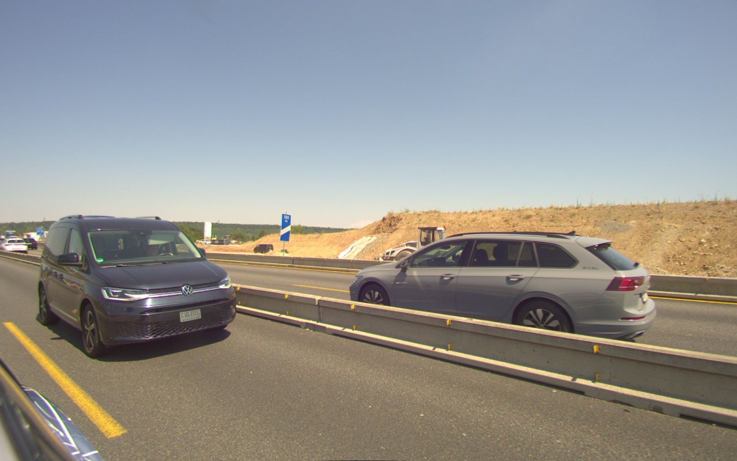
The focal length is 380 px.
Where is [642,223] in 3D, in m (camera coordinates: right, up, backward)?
(23.58, 0.50, -32.25)

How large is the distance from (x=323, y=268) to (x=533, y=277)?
39.2 ft

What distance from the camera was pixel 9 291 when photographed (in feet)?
36.2

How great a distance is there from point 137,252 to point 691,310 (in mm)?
8885

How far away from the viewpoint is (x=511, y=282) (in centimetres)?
492

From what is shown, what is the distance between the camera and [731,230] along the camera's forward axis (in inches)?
1094

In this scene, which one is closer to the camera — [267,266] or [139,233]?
[139,233]

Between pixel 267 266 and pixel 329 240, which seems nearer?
pixel 267 266

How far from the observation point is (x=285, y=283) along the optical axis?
11.8m

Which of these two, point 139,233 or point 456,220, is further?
point 456,220

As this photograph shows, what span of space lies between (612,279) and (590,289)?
0.23 metres

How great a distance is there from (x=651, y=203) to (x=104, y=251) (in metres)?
41.2

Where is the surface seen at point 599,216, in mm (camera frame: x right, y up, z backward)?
(21816, 1132, -35394)

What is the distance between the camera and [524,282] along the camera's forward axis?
15.7ft

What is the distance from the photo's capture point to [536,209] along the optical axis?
40.5m

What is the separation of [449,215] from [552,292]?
43.2 meters

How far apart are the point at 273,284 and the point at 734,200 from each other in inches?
1476

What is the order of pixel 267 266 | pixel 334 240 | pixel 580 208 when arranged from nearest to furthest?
pixel 267 266 < pixel 580 208 < pixel 334 240

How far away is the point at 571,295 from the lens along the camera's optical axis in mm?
4431

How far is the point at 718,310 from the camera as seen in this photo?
3.69 meters

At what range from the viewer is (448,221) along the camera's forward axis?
45.6 m

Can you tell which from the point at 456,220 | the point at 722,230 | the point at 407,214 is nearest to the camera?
the point at 722,230

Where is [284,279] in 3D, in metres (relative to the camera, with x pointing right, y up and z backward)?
(-2.67, -1.66, -13.01)
